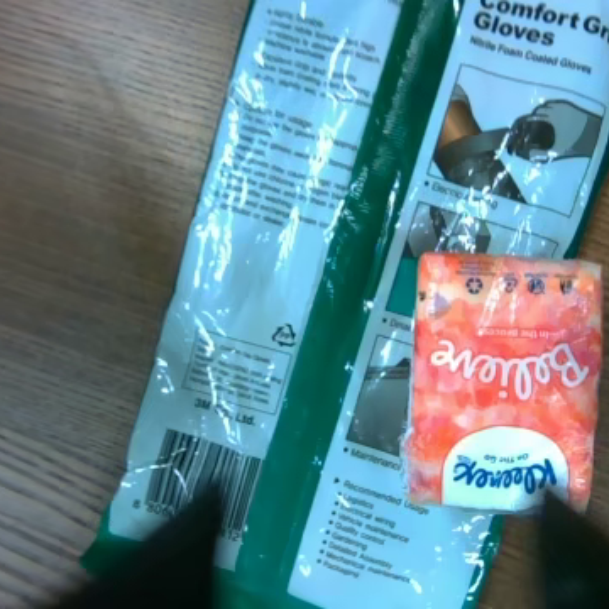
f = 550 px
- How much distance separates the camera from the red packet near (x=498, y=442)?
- Maybe 157 millimeters.
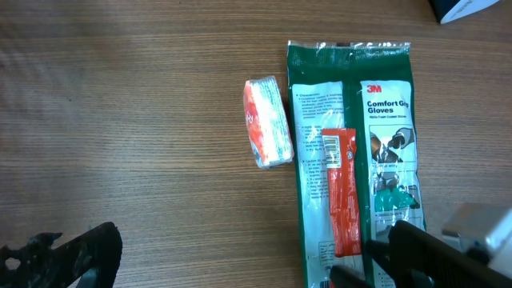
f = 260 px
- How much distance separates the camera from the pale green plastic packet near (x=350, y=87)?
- Maybe 264 millimeters.
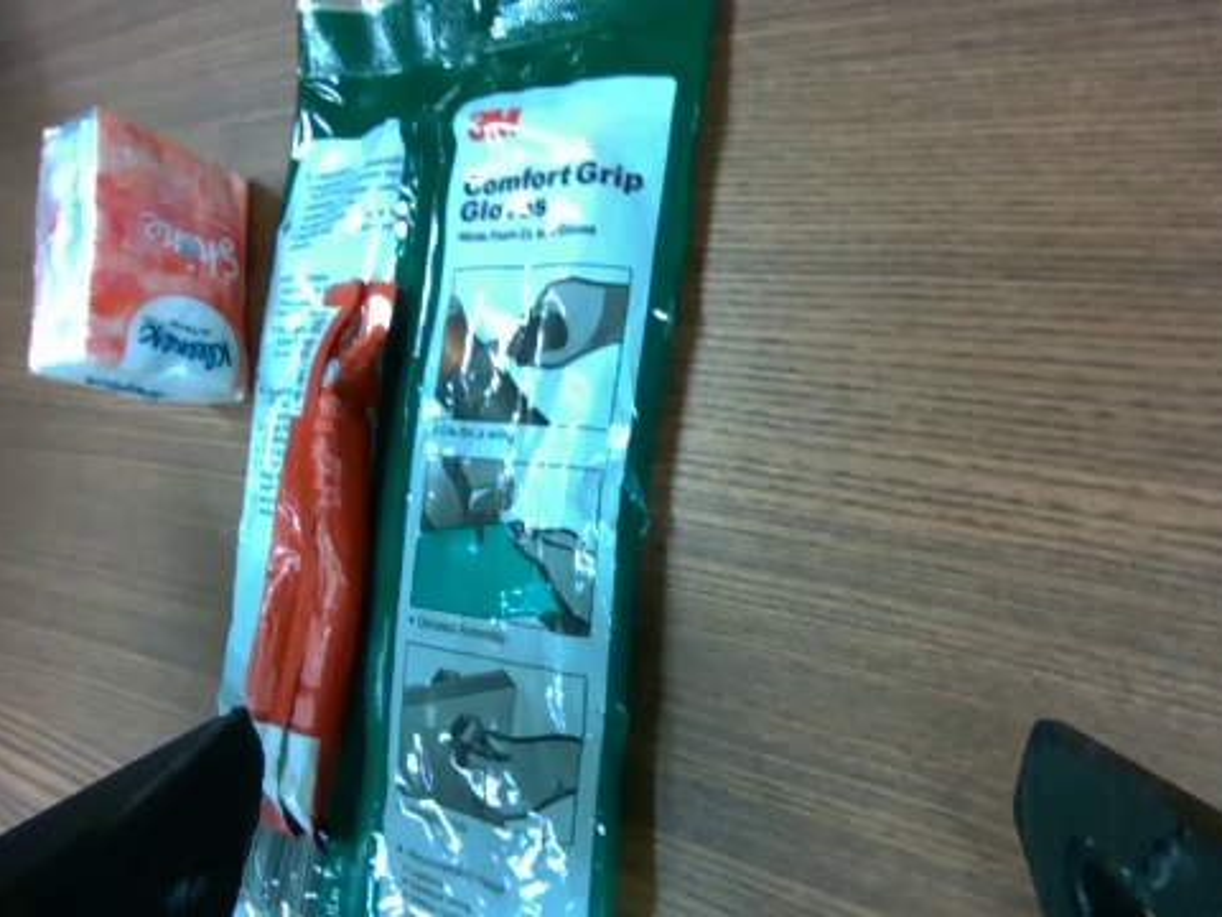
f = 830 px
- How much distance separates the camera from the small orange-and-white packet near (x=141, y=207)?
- Maybe 230 millimeters.
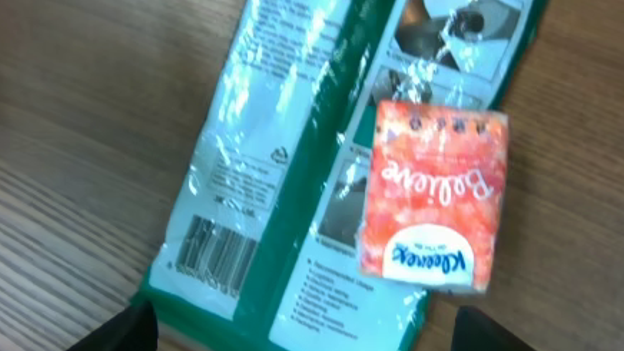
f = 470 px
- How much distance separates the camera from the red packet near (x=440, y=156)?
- Maybe 186 millimeters.
